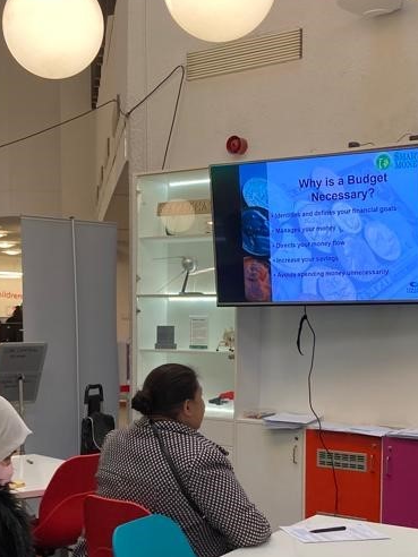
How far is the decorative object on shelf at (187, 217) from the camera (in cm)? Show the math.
Opposite edges: (156, 215), (211, 215)
Real size ≈ 37.1 cm
Size in pixels = 211 − 156 = 55 px
Focal length ≈ 890 px
Distance from the camera = focal length × real size ÷ size in pixels = 890 × 37.1 ÷ 55 = 600.3 cm
